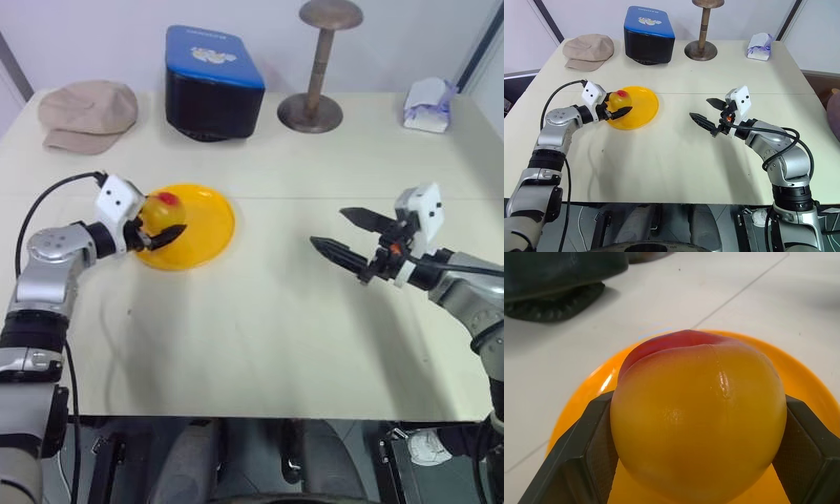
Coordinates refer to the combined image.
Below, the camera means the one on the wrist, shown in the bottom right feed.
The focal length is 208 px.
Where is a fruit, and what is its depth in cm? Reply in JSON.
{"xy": [698, 419], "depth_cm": 6.2}
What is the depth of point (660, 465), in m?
0.07
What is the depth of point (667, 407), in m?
0.06
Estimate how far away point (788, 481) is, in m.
0.07
